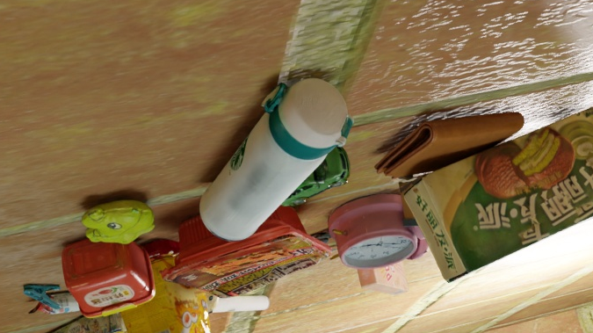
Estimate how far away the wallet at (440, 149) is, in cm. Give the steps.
Edge pixels: (376, 171), (520, 113)
Physical size across the line of sight ≈ 16.5 cm
Apparent size = √((520 - 376)² + (171 - 113)²) = 155 px
Focal length ≈ 810 px
Distance = focal length × physical size / apparent size = 810 × 16.5 / 155 = 86.2 cm
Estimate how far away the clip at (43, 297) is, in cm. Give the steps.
Edge pixels: (23, 286), (60, 288)
Physical size across the line of sight ≈ 4.8 cm
Apparent size = √((60 - 23)² + (288 - 286)²) = 37 px
Distance = focal length × physical size / apparent size = 810 × 4.8 / 37 = 105.1 cm
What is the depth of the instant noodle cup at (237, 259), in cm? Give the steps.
Edge pixels: (165, 272), (332, 254)
Physical size across the line of sight ≈ 19.6 cm
Apparent size = √((332 - 165)² + (272 - 254)²) = 168 px
Distance = focal length × physical size / apparent size = 810 × 19.6 / 168 = 94.5 cm
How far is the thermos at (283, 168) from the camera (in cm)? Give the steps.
Edge pixels: (203, 224), (339, 90)
Physical size across the line of sight ≈ 17.3 cm
Apparent size = √((339 - 203)² + (224 - 90)²) = 191 px
Distance = focal length × physical size / apparent size = 810 × 17.3 / 191 = 73.4 cm
